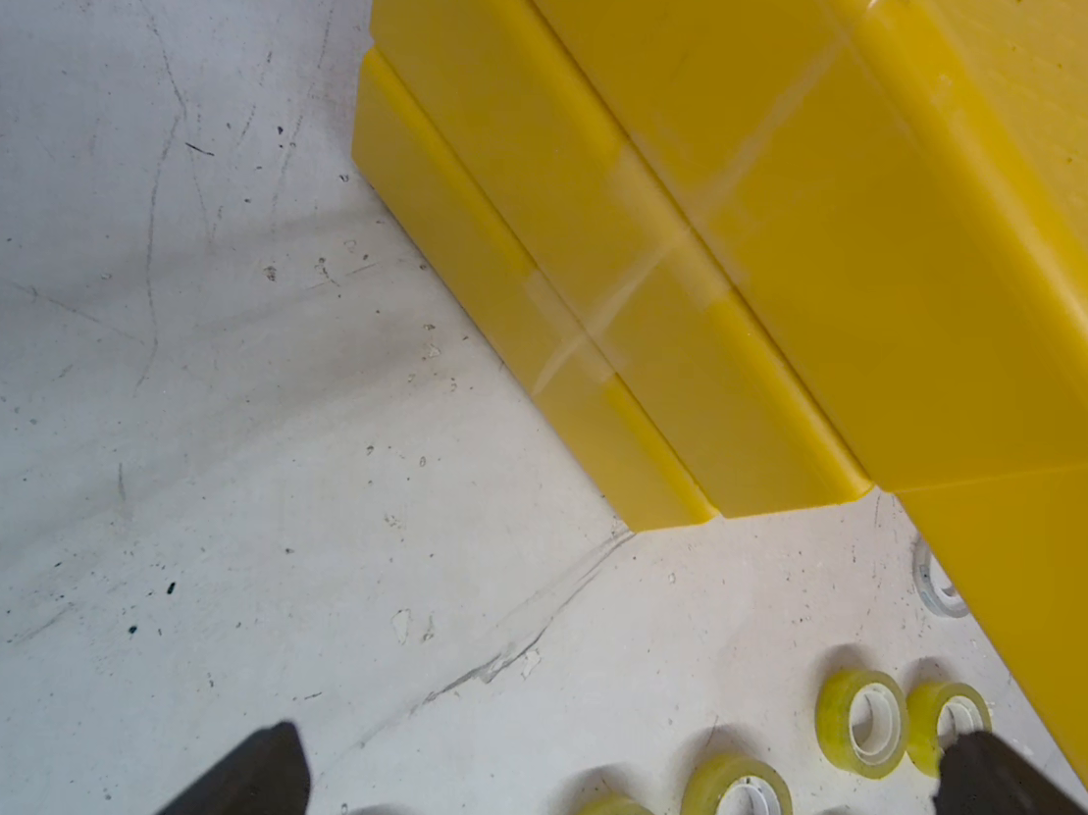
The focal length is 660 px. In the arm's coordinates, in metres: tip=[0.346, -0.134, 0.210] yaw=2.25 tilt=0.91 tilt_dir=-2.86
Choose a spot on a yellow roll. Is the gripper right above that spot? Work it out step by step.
Yellow roll: pixel (735, 808)
Spot straight below the gripper: (412, 691)
Gap right in the image ≈ 0.149 m
Gap up in the image ≈ -0.051 m
Image right, in the arm's axes = (cos(yaw), sin(yaw)) = (cos(2.25), sin(2.25)) = (-0.628, 0.778)
Image up, in the arm's axes = (-sin(yaw), cos(yaw)) = (-0.778, -0.628)
Move = gap right · image right + gap up · image up = 0.149 · (-0.628, 0.778) + (-0.051) · (-0.778, -0.628) = (-0.054, 0.148) m
Target = tip + move = (0.346, -0.134) + (-0.054, 0.148) = (0.292, 0.014) m
Distance to move = √((-0.054)² + 0.148²) = 0.158 m
Lined up (within 0.02 m)? 0.158 ≥ 0.02, so no
